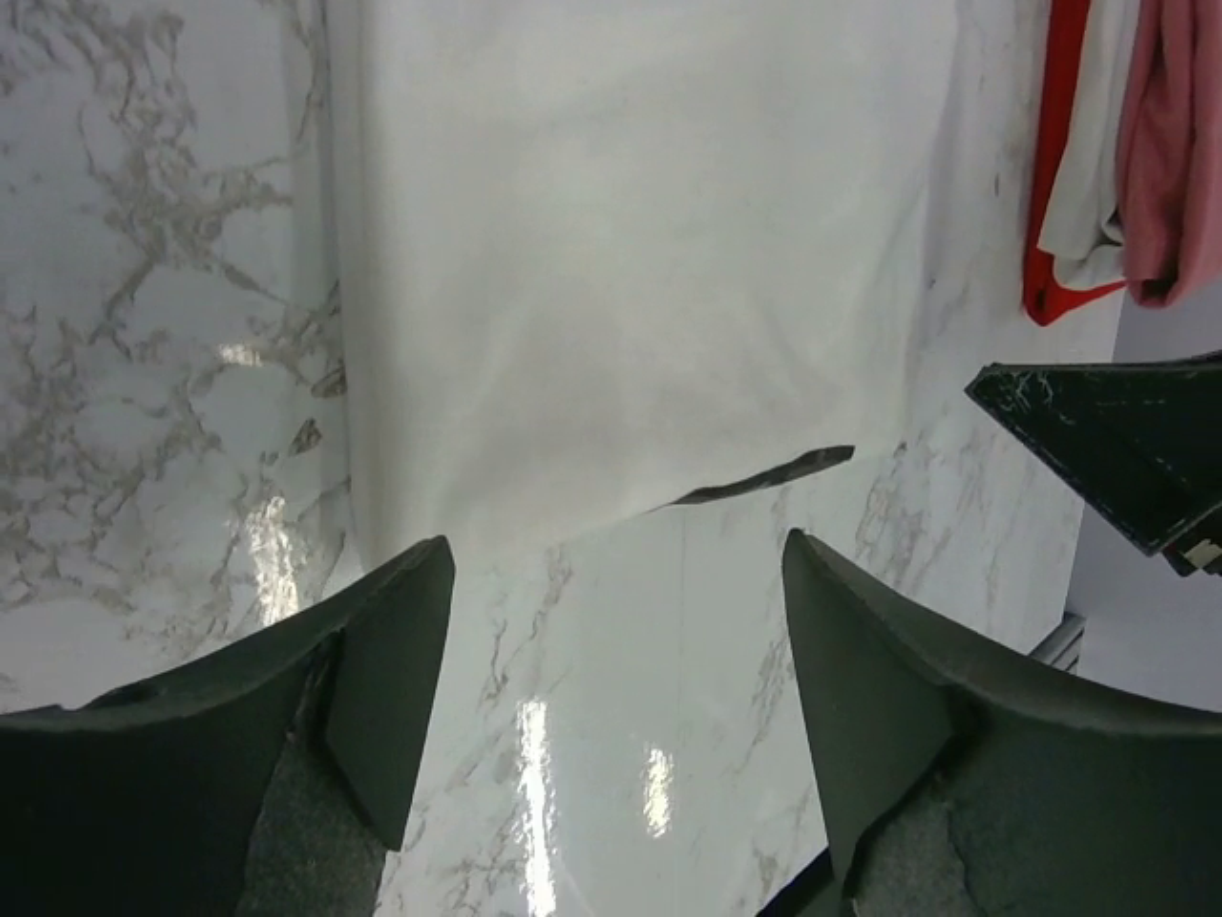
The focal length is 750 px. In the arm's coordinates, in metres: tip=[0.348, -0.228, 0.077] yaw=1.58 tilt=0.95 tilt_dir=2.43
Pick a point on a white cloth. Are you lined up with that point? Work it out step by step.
White cloth: at (631, 218)
Where the gripper would land if lowered straight down: (476, 504)
Offset right in the image: about 0.057 m
Offset up in the image: about 0.071 m
Image right, in the arm's axes = (cos(yaw), sin(yaw)) = (cos(1.58), sin(1.58)) = (-0.009, 1.000)
Image up, in the arm's axes = (-sin(yaw), cos(yaw)) = (-1.000, -0.009)
Move = offset right * image right + offset up * image up = 0.057 * (-0.009, 1.000) + 0.071 * (-1.000, -0.009) = (-0.072, 0.056) m
Goal = tip + move = (0.348, -0.228) + (-0.072, 0.056) = (0.276, -0.172) m
Distance to move = sqrt((-0.072)^2 + 0.056^2) = 0.091 m
Lined up (within 0.02 m)? 0.091 >= 0.02, so no
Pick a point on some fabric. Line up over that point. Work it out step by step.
Fabric: at (1169, 167)
Where the gripper would land if lowered straight down: (476, 504)
Offset right in the image: about 0.373 m
Offset up in the image: about 0.112 m
Image right, in the arm's axes = (cos(yaw), sin(yaw)) = (cos(1.58), sin(1.58)) = (-0.009, 1.000)
Image up, in the arm's axes = (-sin(yaw), cos(yaw)) = (-1.000, -0.009)
Move = offset right * image right + offset up * image up = 0.373 * (-0.009, 1.000) + 0.112 * (-1.000, -0.009) = (-0.115, 0.372) m
Goal = tip + move = (0.348, -0.228) + (-0.115, 0.372) = (0.233, 0.144) m
Distance to move = sqrt((-0.115)^2 + 0.372^2) = 0.389 m
Lined up to begin with (within 0.02 m)? 0.389 >= 0.02, so no
